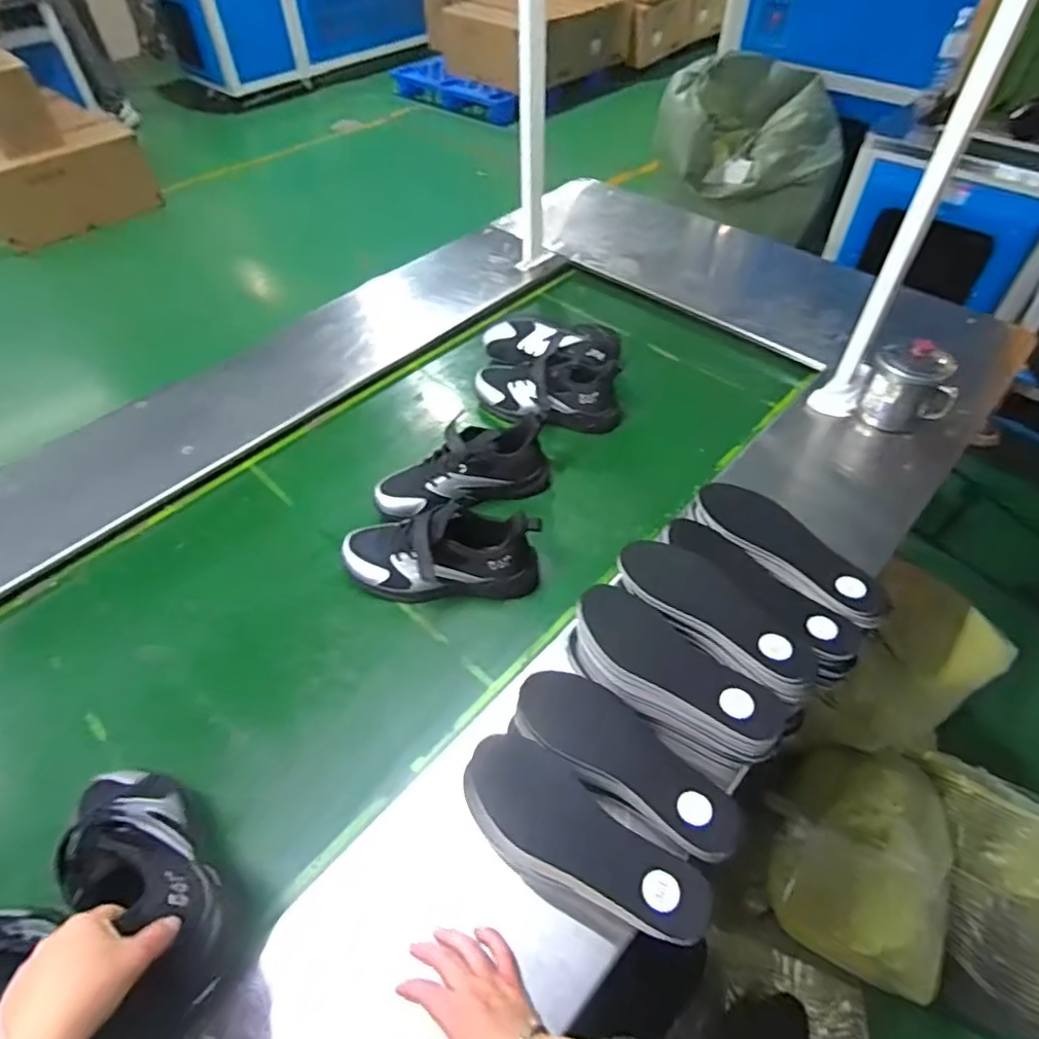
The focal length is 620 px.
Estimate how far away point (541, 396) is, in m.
0.918
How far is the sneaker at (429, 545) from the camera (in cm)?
76.1
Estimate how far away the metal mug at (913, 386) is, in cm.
89.7
